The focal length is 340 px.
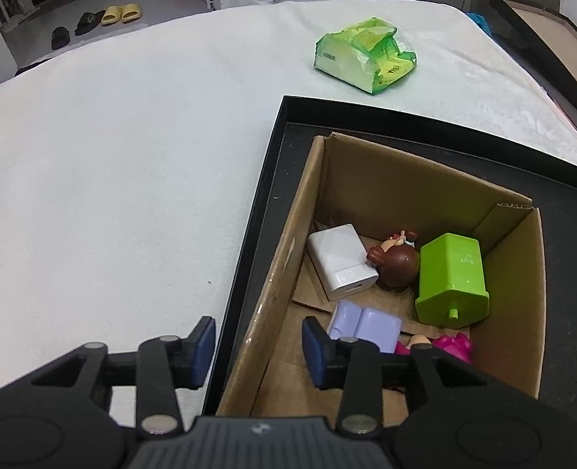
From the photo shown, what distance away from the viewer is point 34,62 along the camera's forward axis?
51.83 inches

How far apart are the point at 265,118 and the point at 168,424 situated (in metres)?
0.35

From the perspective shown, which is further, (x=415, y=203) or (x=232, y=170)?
(x=232, y=170)

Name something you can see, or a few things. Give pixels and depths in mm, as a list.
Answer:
- green block (452, 281): 200 mm
- white charger block (339, 261): 237 mm
- cardboard box (512, 304): 184 mm
- black tray (259, 222): 275 mm
- green tissue pack (365, 54): 364 mm
- brown-haired doll (397, 258): 229 mm

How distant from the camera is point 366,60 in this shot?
1.198ft

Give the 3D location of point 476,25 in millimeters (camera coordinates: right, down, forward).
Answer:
(395, -425, 521)

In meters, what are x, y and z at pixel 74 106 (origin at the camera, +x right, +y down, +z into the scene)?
(-0.296, -0.184, 0.387)

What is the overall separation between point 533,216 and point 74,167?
43.6cm

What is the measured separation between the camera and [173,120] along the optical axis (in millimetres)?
364

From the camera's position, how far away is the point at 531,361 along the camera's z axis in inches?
5.64

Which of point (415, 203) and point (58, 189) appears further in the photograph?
point (58, 189)

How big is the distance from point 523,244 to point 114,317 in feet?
1.01

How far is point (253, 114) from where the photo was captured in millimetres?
367

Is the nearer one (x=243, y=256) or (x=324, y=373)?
(x=324, y=373)

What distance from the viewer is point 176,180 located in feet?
1.04

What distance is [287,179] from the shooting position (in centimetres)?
30.8

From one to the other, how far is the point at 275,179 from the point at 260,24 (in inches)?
13.75

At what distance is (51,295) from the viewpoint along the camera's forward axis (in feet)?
0.82
